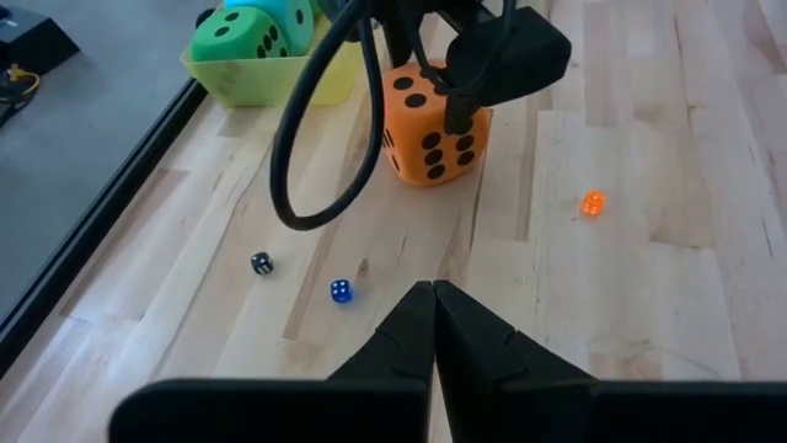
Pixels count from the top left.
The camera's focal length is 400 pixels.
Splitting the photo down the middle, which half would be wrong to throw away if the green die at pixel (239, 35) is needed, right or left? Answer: Left
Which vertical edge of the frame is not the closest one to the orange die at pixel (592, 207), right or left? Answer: Left
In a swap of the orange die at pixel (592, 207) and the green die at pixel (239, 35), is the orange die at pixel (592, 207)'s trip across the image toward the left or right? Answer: Left
